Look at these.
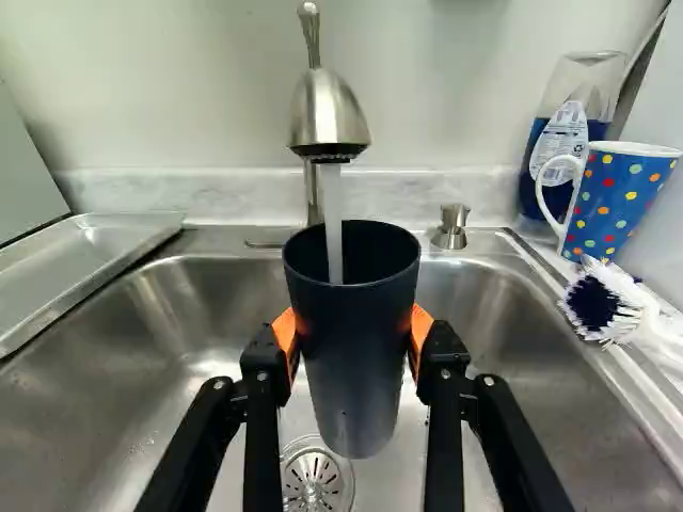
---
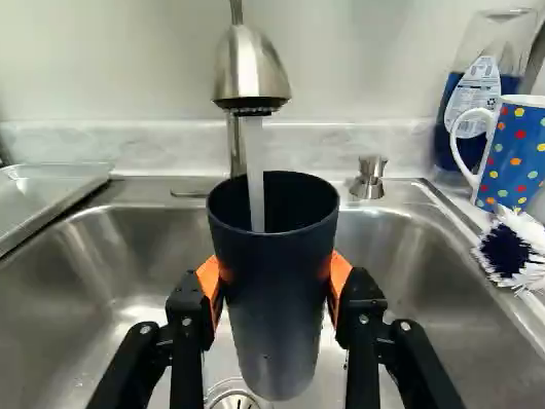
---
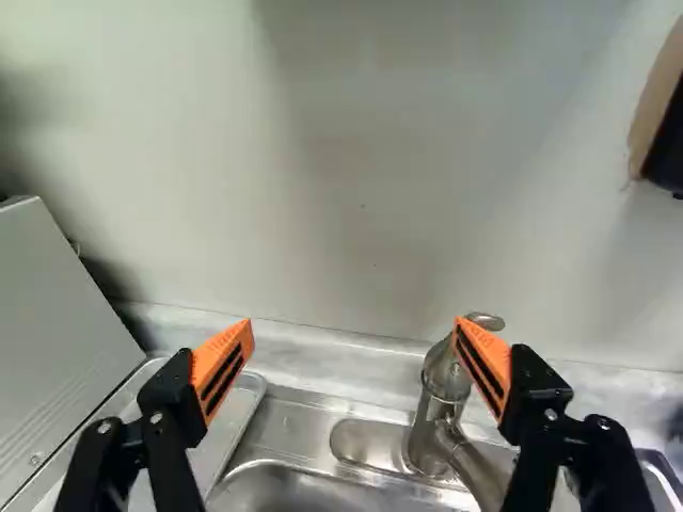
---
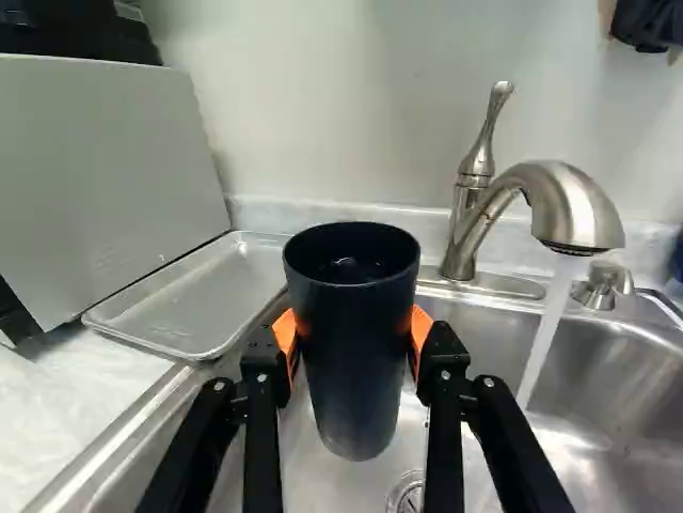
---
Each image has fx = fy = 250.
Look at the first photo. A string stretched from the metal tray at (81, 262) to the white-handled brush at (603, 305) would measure 0.656 m.
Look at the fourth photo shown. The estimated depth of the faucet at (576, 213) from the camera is 0.165 m.
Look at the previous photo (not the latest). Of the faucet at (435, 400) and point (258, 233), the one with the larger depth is point (258, 233).
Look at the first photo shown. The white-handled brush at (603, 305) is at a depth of 0.219 m.
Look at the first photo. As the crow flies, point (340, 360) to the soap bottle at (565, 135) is 0.419 m.
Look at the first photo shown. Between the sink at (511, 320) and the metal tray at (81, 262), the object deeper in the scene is the metal tray.
